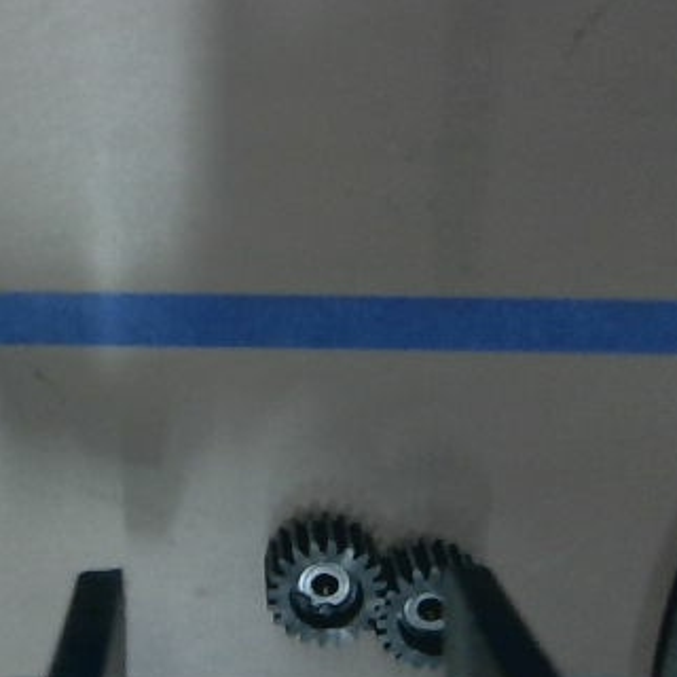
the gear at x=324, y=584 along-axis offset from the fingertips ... 22 millimeters
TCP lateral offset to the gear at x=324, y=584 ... Right by 9 millimeters
